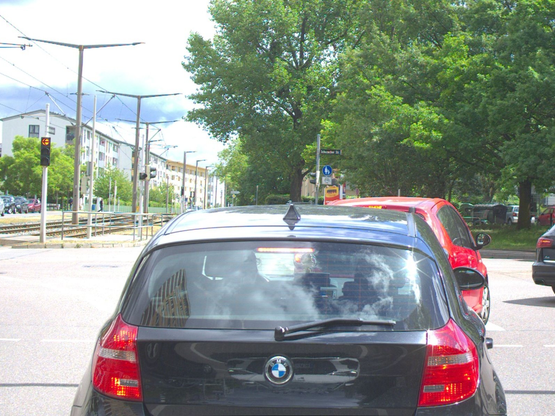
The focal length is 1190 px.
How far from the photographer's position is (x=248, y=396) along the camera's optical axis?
410cm

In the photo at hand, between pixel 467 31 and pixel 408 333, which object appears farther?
pixel 467 31

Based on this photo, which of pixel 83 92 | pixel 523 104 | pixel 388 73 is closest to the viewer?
pixel 523 104

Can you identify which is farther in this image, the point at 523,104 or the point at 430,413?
the point at 523,104

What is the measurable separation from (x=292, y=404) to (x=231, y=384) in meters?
0.24

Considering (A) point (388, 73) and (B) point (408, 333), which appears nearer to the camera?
(B) point (408, 333)

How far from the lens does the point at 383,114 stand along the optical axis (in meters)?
50.9

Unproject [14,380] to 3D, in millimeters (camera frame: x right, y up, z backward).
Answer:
(-2073, -1353, -9412)

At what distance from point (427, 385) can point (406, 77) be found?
47986mm

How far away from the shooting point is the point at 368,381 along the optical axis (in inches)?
161

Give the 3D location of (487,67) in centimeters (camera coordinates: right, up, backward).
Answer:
(826, 548, -4663)

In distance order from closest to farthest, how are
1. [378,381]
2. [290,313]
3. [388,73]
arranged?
[378,381]
[290,313]
[388,73]

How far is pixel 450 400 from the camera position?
13.6ft

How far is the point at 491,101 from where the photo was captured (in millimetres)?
43493

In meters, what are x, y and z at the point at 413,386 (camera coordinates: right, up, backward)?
(0.47, -0.61, -4.11)

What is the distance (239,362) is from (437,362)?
70 cm

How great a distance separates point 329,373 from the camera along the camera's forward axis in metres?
4.06

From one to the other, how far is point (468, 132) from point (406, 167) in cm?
769

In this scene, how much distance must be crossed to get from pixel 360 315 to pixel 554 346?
24.9 feet

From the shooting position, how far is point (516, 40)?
44914 mm

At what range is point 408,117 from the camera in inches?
1756

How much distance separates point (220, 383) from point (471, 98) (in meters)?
42.8

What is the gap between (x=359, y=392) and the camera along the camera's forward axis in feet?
13.5
